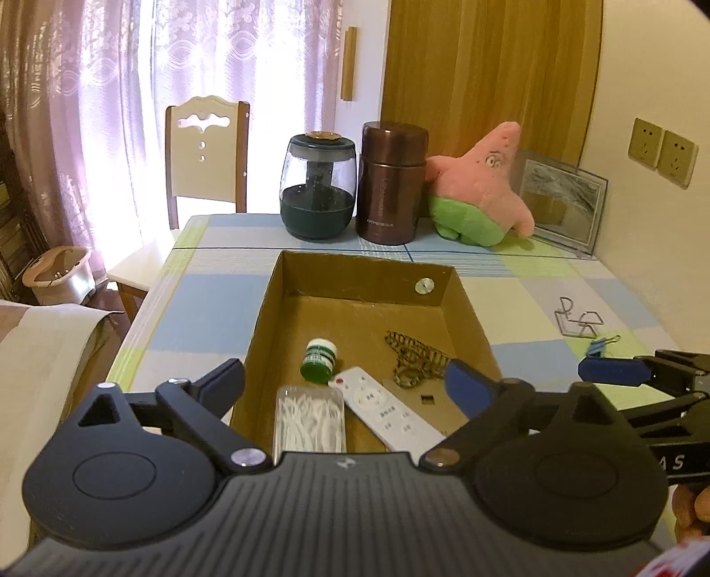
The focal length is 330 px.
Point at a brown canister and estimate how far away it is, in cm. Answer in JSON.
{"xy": [393, 155], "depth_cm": 48.2}
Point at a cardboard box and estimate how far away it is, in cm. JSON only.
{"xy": [349, 301], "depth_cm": 41.7}
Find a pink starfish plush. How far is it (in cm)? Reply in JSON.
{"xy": [474, 179], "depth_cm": 51.0}
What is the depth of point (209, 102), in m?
0.97
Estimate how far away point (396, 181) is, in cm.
50.2
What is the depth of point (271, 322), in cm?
33.5
